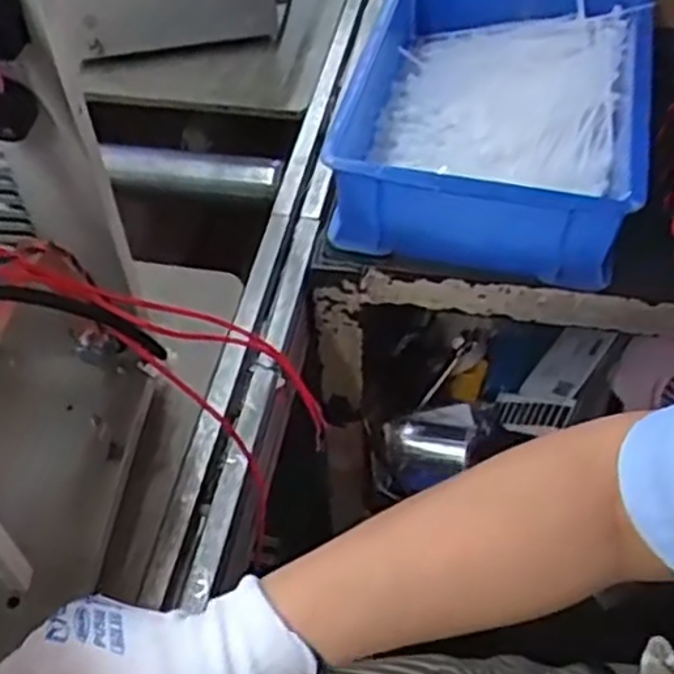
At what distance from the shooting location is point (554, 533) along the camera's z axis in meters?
0.383

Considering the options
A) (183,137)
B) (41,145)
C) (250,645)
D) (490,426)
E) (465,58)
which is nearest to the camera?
(250,645)

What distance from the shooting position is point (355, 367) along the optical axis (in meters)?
0.692

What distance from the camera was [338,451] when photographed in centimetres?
84.1

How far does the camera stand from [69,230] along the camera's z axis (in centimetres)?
45.6

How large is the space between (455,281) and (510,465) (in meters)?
0.223

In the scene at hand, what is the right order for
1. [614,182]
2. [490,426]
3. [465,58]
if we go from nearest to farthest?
[614,182]
[465,58]
[490,426]

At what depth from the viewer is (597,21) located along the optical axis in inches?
28.72

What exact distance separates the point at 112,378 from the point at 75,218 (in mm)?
124

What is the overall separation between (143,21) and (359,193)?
376 mm

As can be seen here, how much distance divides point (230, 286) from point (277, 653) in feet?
1.038

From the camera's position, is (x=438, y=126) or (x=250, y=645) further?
(x=438, y=126)

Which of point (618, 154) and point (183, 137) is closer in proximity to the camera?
point (618, 154)

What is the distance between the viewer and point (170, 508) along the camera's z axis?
1.606 feet

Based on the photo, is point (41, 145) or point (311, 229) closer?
point (41, 145)

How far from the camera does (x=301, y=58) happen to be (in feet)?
2.787

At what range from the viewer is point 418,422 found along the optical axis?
0.868 metres

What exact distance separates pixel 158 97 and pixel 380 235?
30.9cm

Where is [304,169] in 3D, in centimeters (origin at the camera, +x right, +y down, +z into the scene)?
(-2.7, -14.2, 69.7)

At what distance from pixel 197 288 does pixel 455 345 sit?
0.381m

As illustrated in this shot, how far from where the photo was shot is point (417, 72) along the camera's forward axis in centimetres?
70.1

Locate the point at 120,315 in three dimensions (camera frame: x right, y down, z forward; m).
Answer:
(-0.115, -0.011, 0.433)

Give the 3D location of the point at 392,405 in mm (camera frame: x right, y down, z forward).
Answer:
(64, 80, 959)
